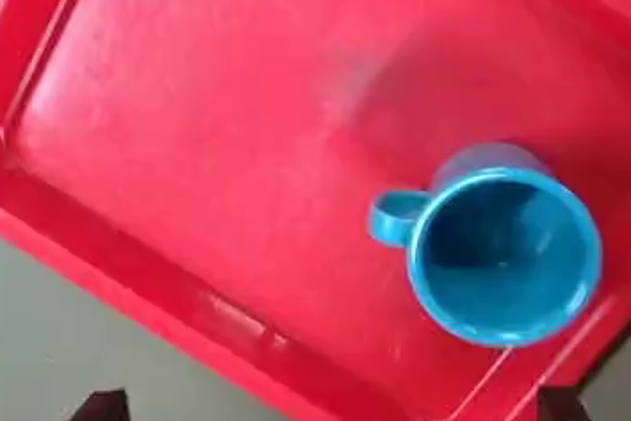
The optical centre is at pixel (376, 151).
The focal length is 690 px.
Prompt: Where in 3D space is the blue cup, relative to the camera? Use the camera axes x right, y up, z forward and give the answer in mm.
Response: [61, -45, 341]

